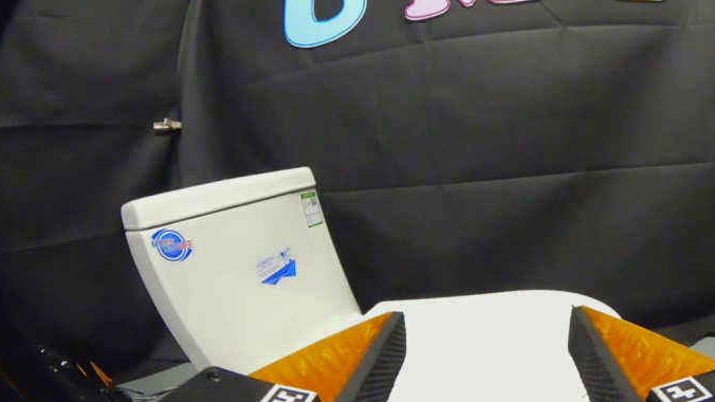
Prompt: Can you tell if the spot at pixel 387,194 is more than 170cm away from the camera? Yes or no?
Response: no

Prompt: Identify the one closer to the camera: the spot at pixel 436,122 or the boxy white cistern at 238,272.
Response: the boxy white cistern at 238,272

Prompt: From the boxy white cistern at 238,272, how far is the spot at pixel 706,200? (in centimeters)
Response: about 93.2cm

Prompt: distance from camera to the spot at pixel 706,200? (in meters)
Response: about 0.475m

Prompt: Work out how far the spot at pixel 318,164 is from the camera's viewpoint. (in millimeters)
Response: about 917mm

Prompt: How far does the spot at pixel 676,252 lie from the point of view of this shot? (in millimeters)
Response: about 535mm

